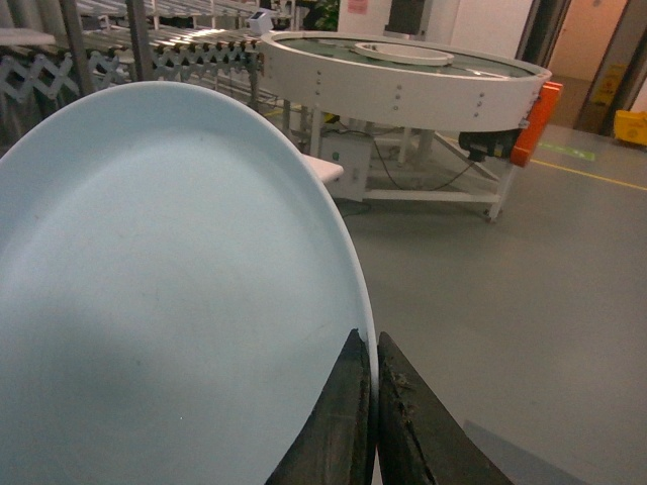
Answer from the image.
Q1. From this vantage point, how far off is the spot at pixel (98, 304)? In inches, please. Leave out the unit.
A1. 5.6

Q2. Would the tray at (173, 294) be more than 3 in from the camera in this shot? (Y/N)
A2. Y

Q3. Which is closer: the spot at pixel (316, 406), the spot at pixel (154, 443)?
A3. spot at pixel (316, 406)

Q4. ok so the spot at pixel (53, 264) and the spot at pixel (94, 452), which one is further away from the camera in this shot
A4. spot at pixel (53, 264)

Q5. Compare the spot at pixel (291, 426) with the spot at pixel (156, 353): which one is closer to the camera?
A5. spot at pixel (291, 426)

